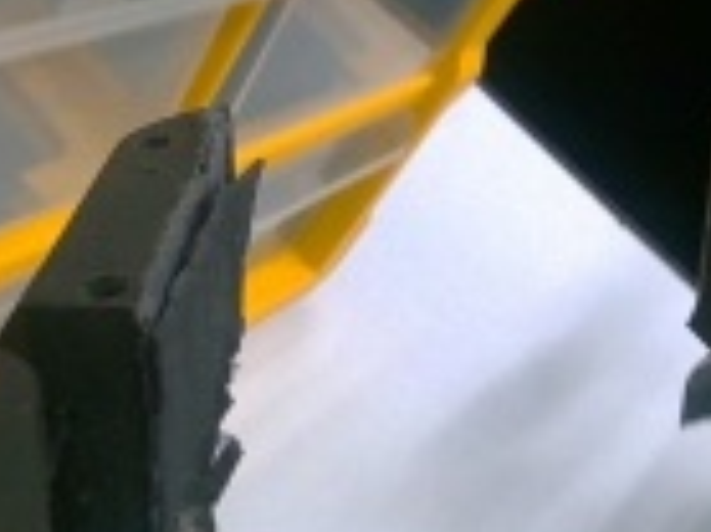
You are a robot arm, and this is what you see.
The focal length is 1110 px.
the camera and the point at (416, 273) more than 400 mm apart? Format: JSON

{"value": true}

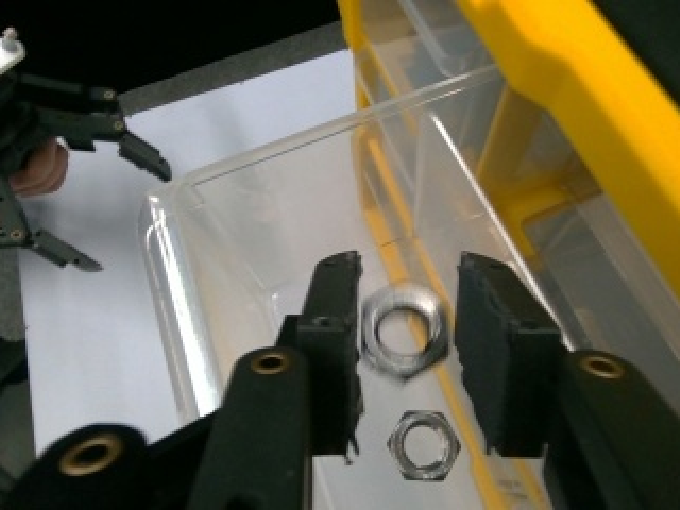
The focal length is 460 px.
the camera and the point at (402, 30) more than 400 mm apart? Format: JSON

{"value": false}

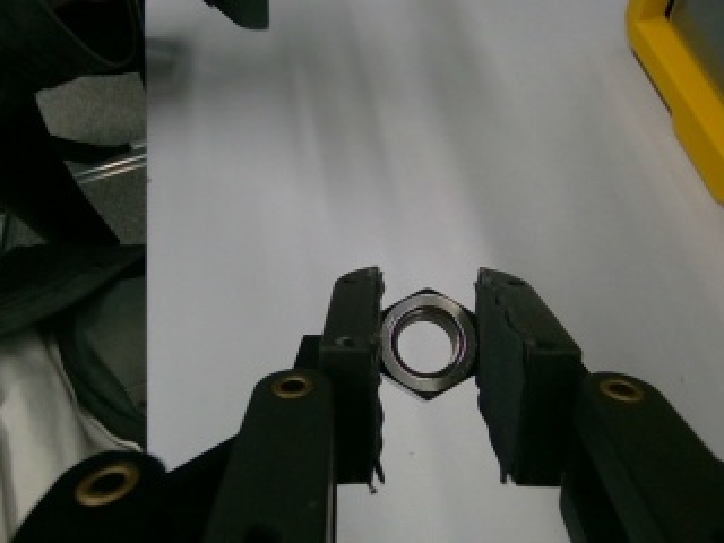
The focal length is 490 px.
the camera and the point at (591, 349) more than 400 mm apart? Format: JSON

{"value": false}

